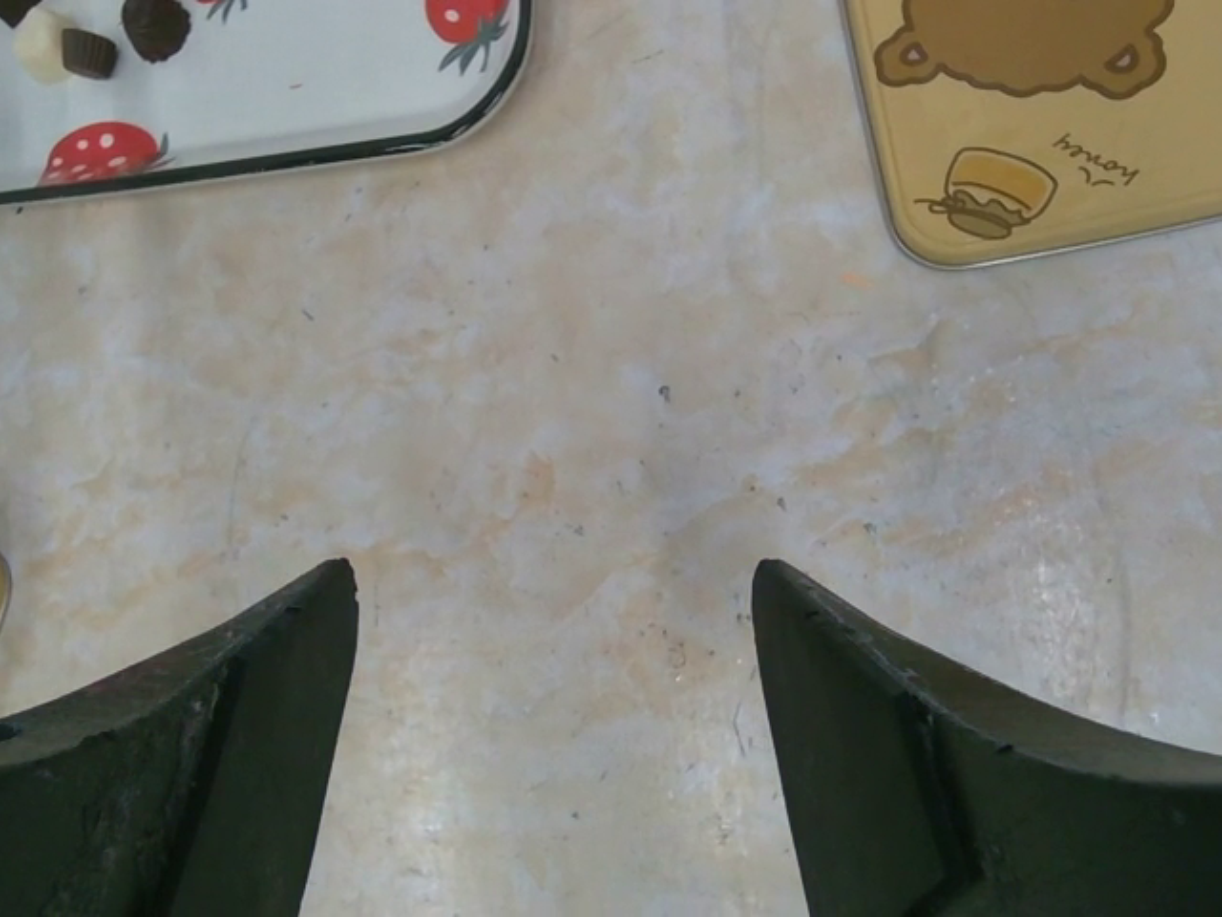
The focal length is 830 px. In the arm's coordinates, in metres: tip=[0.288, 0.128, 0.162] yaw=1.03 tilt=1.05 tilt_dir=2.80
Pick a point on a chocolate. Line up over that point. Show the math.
Chocolate: at (151, 46)
Spot straight below the gripper: (701, 583)
Offset right in the image ≈ -0.243 m
Offset up in the image ≈ 0.242 m
Image right, in the arm's axes = (cos(yaw), sin(yaw)) = (cos(1.03), sin(1.03)) = (0.515, 0.857)
Image up, in the arm's axes = (-sin(yaw), cos(yaw)) = (-0.857, 0.515)
Move = offset right * image right + offset up * image up = -0.243 * (0.515, 0.857) + 0.242 * (-0.857, 0.515) = (-0.333, -0.084) m
Target = tip + move = (0.288, 0.128) + (-0.333, -0.084) = (-0.045, 0.044) m
Distance to move = sqrt((-0.333)^2 + (-0.084)^2) = 0.343 m
Lined up before the move (within 0.02 m)? 0.343 >= 0.02, so no
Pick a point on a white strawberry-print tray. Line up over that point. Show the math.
White strawberry-print tray: at (325, 81)
Spot straight below the gripper: (701, 583)
Offset right in the image ≈ -0.154 m
Offset up in the image ≈ 0.211 m
Image right, in the arm's axes = (cos(yaw), sin(yaw)) = (cos(1.03), sin(1.03)) = (0.515, 0.857)
Image up, in the arm's axes = (-sin(yaw), cos(yaw)) = (-0.857, 0.515)
Move = offset right * image right + offset up * image up = -0.154 * (0.515, 0.857) + 0.211 * (-0.857, 0.515) = (-0.260, -0.023) m
Target = tip + move = (0.288, 0.128) + (-0.260, -0.023) = (0.028, 0.105) m
Distance to move = sqrt((-0.260)^2 + (-0.023)^2) = 0.261 m
Lined up before the move (within 0.02 m)? 0.261 >= 0.02, so no
